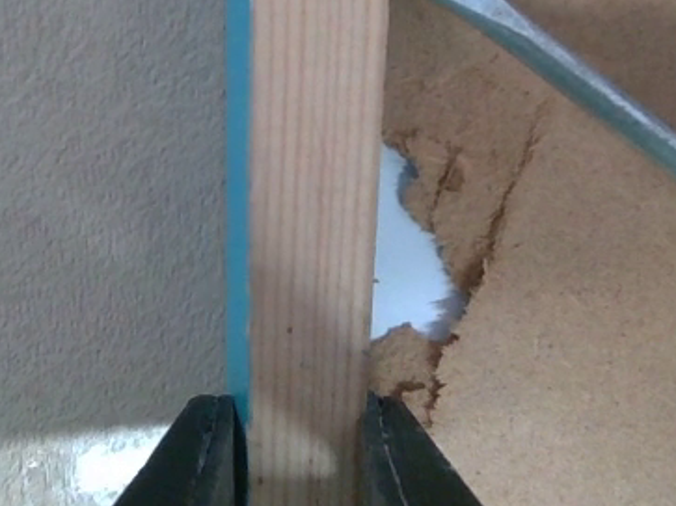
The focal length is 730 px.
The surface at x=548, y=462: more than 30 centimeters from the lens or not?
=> No
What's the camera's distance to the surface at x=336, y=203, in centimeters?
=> 7.1 centimeters
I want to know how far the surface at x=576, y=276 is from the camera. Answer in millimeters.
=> 103 millimeters
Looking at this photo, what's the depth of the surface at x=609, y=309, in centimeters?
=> 10.6 centimeters
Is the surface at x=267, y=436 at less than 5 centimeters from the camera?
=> No
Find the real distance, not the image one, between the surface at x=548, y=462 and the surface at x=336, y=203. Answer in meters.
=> 0.062 meters
